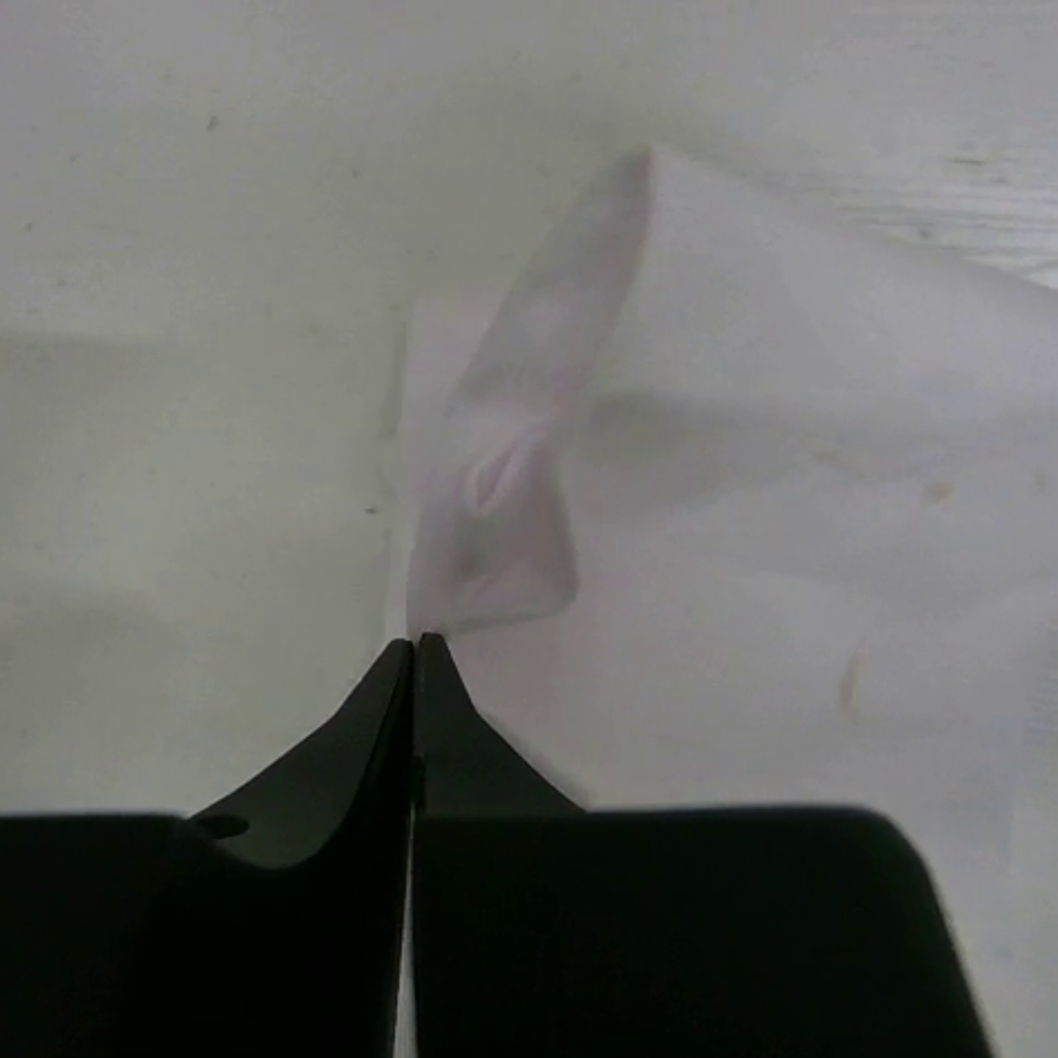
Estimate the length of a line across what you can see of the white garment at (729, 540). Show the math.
Physical span ≈ 18.6 cm
Opposite edges: (402, 440), (1042, 636)
Span in the image = √((1042 - 402)² + (636 - 440)²) = 669 px
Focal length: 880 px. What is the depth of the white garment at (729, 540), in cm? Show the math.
Depth = focal length · physical span / span in the image = 880 · 18.6 / 669 = 24.5 cm
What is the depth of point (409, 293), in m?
0.271
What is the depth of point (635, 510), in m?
0.255
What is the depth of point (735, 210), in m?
0.241
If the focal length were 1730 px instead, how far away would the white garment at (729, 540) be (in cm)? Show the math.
Depth = focal length · physical span / span in the image = 1730 · 18.6 / 669 = 48.1 cm
